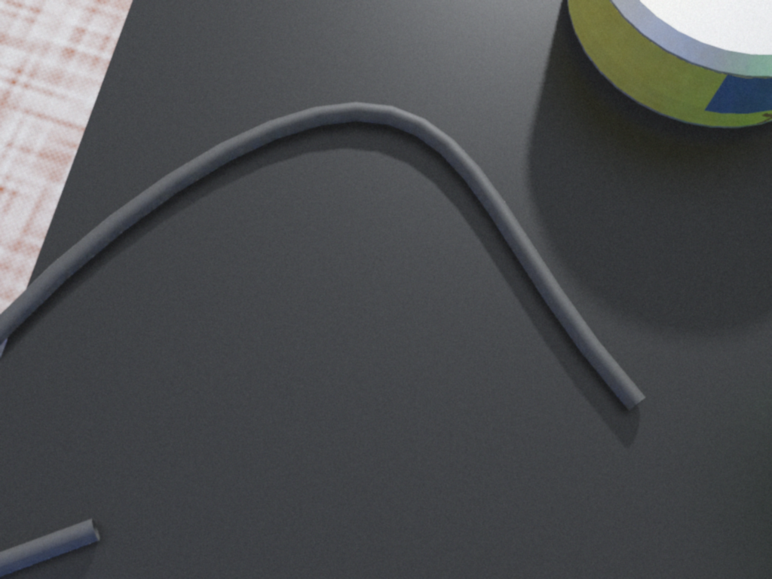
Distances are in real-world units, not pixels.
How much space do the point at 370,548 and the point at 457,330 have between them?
0.201 ft

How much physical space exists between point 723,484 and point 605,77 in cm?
12.0

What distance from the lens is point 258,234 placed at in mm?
284

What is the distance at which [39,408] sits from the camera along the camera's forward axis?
26.3 centimetres

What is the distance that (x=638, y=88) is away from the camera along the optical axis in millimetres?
295

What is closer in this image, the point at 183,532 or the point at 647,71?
the point at 183,532

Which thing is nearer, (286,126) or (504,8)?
(286,126)

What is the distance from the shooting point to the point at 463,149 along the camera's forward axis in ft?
0.97

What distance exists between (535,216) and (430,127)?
3.9cm

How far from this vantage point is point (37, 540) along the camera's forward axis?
247mm

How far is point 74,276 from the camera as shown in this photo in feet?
0.91

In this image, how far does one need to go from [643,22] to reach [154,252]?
0.14 m

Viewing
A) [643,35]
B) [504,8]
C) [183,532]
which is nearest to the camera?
[183,532]

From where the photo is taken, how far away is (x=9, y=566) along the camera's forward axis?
244 millimetres

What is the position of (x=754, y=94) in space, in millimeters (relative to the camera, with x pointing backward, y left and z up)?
(-283, -100, 53)

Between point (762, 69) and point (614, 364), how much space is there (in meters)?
0.09

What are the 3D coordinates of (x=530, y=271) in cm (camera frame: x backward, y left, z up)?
(-28.0, -3.9, 0.5)

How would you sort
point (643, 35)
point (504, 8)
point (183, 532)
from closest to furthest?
point (183, 532)
point (643, 35)
point (504, 8)

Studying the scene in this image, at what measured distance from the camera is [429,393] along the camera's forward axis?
0.27m

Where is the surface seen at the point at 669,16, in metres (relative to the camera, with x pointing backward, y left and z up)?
(-0.275, -0.075, 0.072)

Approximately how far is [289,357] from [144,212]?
56 millimetres

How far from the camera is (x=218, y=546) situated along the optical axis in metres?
0.25
